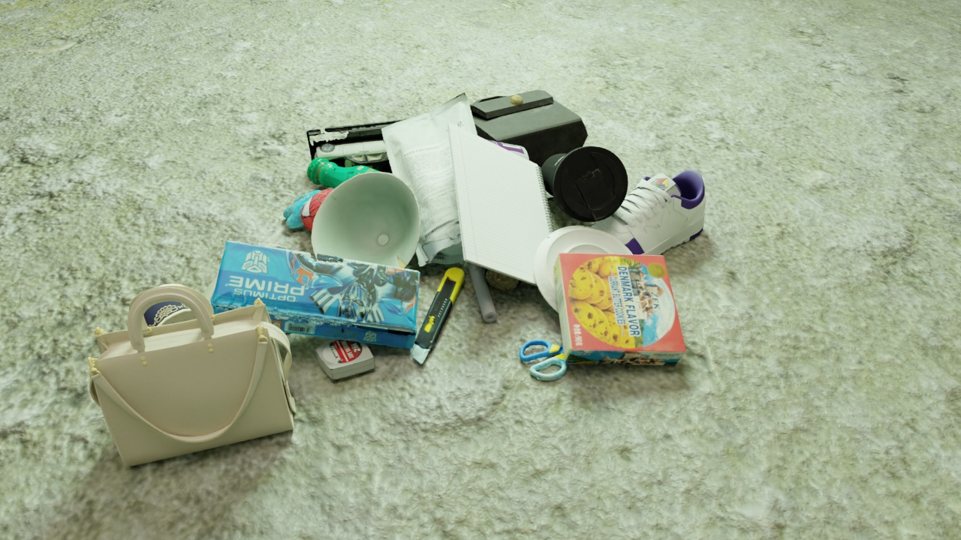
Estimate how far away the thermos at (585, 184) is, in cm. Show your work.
Opposite edges: (544, 184), (628, 184)
Actual size parallel to the image plane ~ 12.8 cm
Size in the image = 628 - 544 = 84 px
Focal length ~ 690 px
Depth = focal length * actual size / size in the image = 690 * 12.8 / 84 = 105.1 cm
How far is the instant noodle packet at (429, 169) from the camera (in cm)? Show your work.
Opposite edges: (424, 113), (461, 262)
Actual size parallel to the image plane ~ 23.0 cm
Size in the image = sqrt((461 - 424)**2 + (262 - 113)**2) = 154 px
Depth = focal length * actual size / size in the image = 690 * 23.0 / 154 = 103.1 cm
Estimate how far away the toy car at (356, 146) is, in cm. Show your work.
Opposite edges: (306, 136), (384, 145)
Actual size parallel to the image plane ~ 13.8 cm
Size in the image = sqrt((384 - 306)**2 + (145 - 136)**2) = 79 px
Depth = focal length * actual size / size in the image = 690 * 13.8 / 79 = 120.5 cm
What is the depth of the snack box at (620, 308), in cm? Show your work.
Opposite edges: (558, 310), (677, 311)
Actual size parallel to the image plane ~ 15.0 cm
Size in the image = sqrt((677 - 558)**2 + (311 - 310)**2) = 119 px
Depth = focal length * actual size / size in the image = 690 * 15.0 / 119 = 87.0 cm
